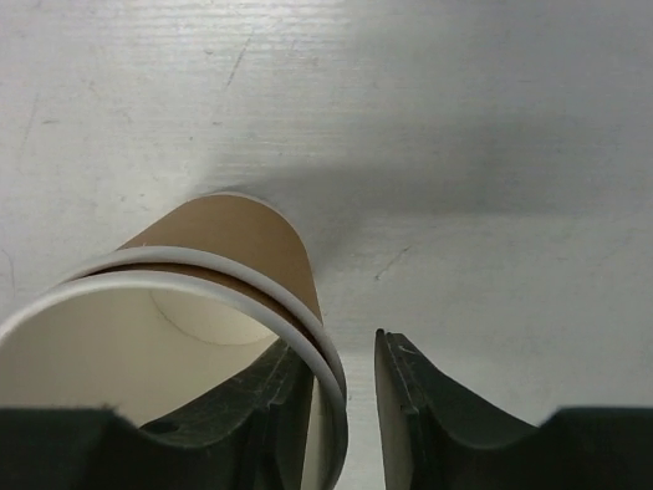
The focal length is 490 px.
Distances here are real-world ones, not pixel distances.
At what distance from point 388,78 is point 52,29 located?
0.125m

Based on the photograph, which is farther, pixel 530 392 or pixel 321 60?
pixel 530 392

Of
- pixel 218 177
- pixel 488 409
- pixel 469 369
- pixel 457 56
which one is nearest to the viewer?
pixel 488 409

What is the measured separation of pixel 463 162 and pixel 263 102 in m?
0.080

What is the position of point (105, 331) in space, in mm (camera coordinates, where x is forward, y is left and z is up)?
(158, 71, -28)

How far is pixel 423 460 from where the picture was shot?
0.064 metres

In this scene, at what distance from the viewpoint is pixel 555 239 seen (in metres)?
0.196

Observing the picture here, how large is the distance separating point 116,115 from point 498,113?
0.146m

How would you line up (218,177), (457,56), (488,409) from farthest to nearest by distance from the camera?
(218,177), (457,56), (488,409)

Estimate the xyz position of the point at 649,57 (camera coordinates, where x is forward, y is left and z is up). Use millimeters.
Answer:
(165, -112, 65)

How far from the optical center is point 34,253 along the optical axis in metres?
0.226

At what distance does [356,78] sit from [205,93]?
57 mm

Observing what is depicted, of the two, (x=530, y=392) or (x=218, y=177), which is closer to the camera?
(x=218, y=177)

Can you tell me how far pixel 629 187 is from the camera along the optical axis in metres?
0.184

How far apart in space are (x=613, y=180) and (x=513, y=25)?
7.1 cm

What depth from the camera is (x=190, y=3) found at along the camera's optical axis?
174 millimetres

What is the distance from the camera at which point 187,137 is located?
7.68 inches

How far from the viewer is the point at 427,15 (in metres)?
0.168

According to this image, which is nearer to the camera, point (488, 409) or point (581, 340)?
point (488, 409)

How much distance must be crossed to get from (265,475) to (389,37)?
150 millimetres

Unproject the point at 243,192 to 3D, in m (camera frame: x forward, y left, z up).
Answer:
(0.202, 0.034, 0.022)

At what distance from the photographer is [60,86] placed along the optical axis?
0.192m

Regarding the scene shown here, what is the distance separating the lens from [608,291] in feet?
0.666
